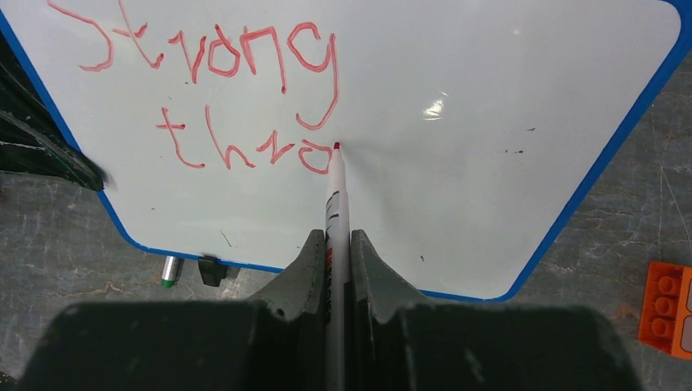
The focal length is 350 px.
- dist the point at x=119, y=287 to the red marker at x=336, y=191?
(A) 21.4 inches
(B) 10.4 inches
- B
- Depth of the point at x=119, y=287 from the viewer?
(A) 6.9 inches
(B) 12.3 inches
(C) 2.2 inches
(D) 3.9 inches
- B
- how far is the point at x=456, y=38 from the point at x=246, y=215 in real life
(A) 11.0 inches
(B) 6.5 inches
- B
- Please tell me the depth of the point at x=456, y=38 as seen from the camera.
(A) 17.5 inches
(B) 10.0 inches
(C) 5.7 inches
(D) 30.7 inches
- C
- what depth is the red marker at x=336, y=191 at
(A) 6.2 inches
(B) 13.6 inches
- A
